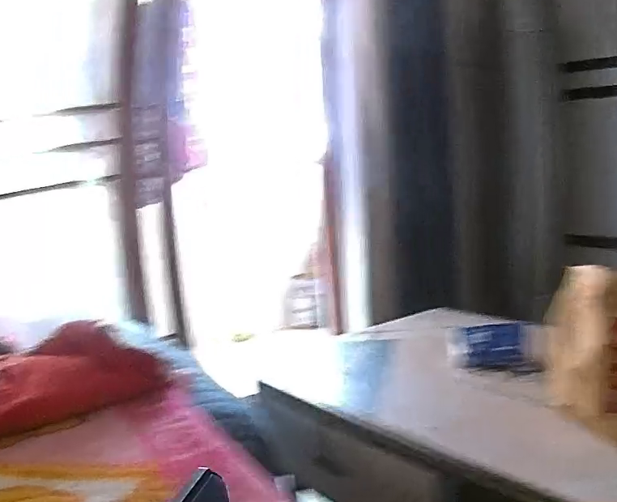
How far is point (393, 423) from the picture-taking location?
76.8 cm

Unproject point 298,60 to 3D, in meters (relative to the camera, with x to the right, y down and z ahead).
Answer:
(-0.092, -1.001, 2.504)

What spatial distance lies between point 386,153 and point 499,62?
779 millimetres

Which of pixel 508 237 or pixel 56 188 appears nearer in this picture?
pixel 56 188

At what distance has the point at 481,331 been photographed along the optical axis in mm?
1026

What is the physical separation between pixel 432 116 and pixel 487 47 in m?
0.531

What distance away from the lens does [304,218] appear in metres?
2.959

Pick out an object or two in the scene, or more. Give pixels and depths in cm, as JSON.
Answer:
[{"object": "long pale table", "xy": [504, 423], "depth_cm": 70.9}]

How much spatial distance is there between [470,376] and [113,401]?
667mm

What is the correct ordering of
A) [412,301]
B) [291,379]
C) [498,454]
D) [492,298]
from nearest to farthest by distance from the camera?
[498,454], [291,379], [412,301], [492,298]

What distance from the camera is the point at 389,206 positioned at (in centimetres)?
192.9

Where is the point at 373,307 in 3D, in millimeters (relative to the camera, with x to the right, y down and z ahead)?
(255, 220, 1937)

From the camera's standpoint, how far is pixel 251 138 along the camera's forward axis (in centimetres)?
261.5

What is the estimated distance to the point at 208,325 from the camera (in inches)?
110.05

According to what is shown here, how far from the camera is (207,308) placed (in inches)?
107.79

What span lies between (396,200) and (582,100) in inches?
43.79

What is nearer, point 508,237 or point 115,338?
point 115,338

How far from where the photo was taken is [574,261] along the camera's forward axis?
221.1 cm
